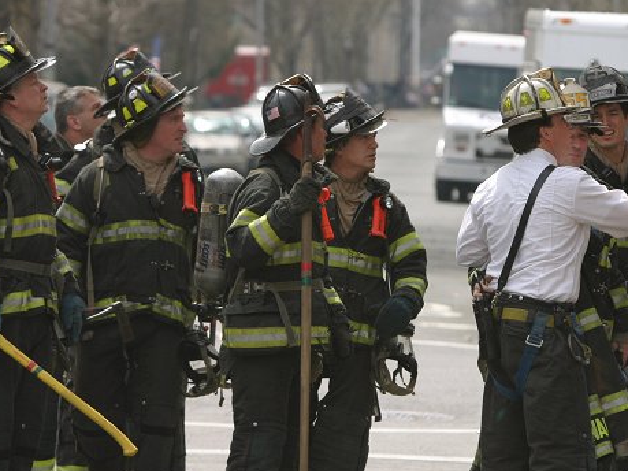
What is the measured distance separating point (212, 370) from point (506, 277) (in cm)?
328

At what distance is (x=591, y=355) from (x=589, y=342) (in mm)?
110

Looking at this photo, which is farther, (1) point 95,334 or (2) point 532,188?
(1) point 95,334

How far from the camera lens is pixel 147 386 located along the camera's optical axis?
16.8m

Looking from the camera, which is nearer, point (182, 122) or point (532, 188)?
point (532, 188)

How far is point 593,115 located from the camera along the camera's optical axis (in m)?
15.2

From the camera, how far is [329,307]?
15.5 metres

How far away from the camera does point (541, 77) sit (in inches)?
554

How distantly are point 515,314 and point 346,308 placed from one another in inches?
101

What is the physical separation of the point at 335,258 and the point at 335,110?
0.61 m

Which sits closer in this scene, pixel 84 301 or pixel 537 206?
pixel 537 206

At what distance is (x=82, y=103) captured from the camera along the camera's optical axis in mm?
20418

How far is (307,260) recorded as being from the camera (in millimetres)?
14743

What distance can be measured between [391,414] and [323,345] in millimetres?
10213

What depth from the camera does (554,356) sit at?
13493 millimetres

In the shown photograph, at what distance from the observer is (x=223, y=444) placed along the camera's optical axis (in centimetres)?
2257

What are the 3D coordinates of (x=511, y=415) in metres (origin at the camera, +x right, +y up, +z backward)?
(0.69, -0.63, -13.77)

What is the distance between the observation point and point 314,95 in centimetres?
1551

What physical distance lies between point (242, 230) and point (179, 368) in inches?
85.8

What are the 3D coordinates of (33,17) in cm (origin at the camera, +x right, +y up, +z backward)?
(-423, 329, -5951)

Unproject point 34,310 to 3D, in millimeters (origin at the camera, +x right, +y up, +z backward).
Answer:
(-1091, -292, -15433)
